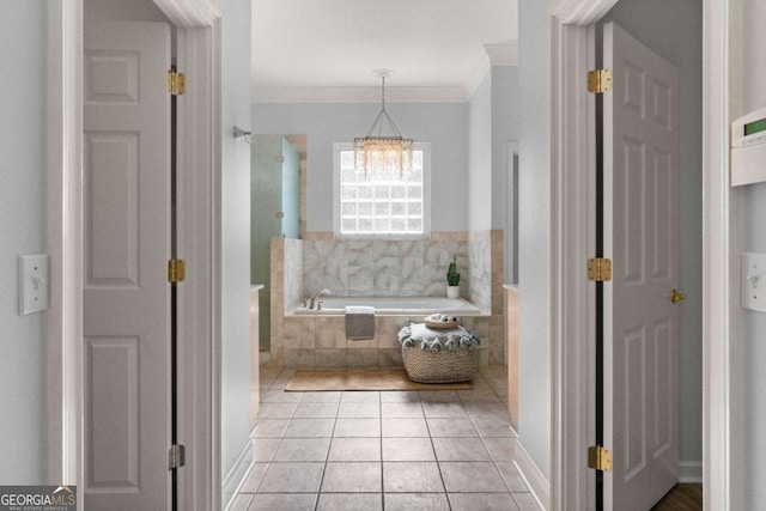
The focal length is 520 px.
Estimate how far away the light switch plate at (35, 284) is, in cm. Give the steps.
Endpoints: (33, 254), (33, 313)
True size ≈ 10.9 cm
Apparent size = 313 - 254 = 59 px
Depth = focal length × true size / apparent size = 520 × 10.9 / 59 = 96.1 cm
